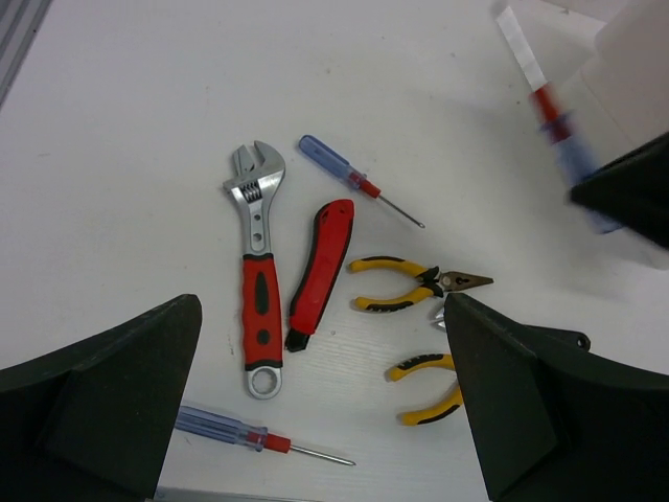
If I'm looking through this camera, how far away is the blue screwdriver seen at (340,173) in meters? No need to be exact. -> around 0.44 m
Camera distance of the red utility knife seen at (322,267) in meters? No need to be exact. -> around 0.39 m
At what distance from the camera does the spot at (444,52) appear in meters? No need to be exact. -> around 0.53 m
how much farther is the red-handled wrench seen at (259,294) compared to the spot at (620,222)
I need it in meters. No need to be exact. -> around 0.11 m
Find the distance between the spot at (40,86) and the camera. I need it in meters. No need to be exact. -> around 0.40 m
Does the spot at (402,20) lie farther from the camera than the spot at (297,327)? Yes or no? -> yes
